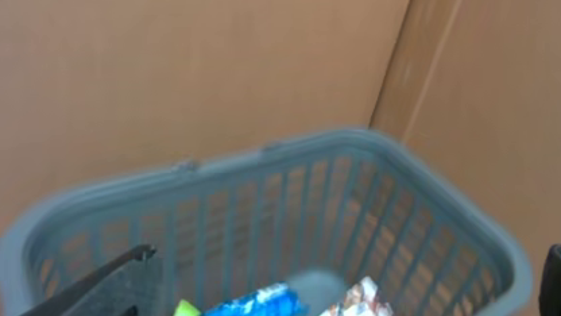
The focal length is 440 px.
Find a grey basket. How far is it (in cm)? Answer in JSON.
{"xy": [318, 212], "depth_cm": 62.7}
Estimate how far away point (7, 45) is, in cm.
39.9
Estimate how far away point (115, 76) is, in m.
0.481
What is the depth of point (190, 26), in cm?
51.0
